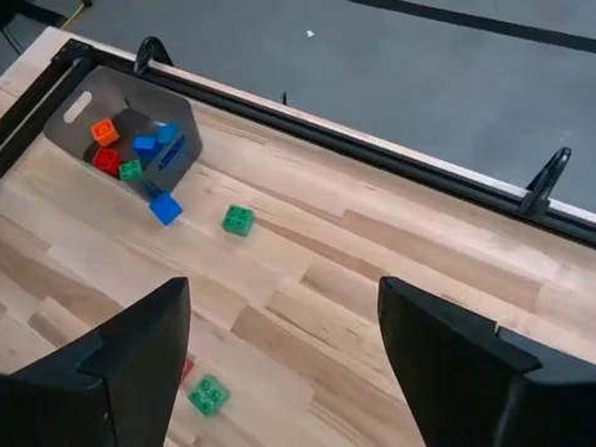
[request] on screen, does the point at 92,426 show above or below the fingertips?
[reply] below
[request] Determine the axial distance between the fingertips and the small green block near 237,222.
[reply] around 38.6 cm
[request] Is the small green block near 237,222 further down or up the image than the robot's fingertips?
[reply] up
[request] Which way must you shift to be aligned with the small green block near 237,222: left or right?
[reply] left
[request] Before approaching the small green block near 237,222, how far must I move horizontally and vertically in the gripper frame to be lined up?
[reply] left 2.6 cm; down 12.3 cm
